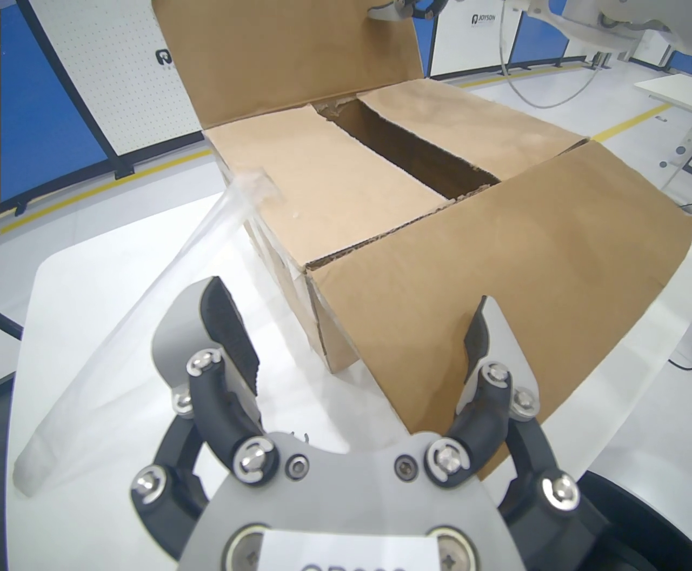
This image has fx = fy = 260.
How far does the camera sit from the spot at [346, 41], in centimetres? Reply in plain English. Its depth is about 29.0 centimetres.
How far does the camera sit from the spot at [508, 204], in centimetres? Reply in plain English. Its depth is about 16.8 centimetres.
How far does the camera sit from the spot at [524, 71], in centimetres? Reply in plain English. Its depth is about 346.1 centimetres.
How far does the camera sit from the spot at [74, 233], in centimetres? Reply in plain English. Its depth is about 143.2 centimetres.
